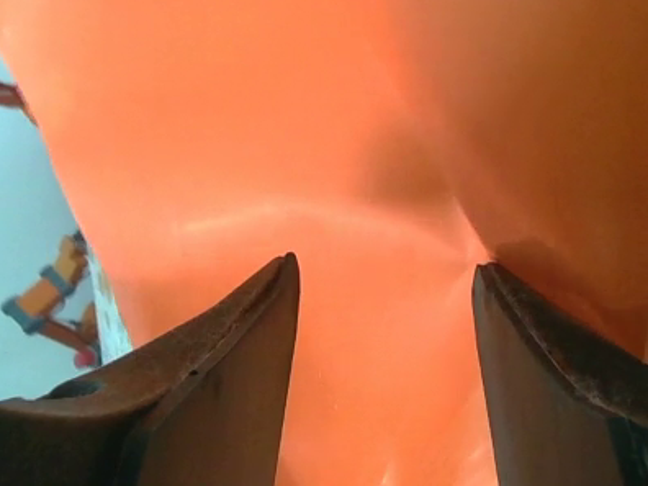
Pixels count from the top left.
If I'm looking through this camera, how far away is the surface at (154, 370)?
0.087m from the camera.
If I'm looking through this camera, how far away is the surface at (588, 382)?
0.077m from the camera.
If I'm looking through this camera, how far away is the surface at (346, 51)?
0.143m from the camera.
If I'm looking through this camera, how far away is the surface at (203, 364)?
0.089m from the camera.
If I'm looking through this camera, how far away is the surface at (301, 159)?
0.166m from the camera.
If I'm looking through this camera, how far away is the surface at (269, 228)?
0.188m from the camera.
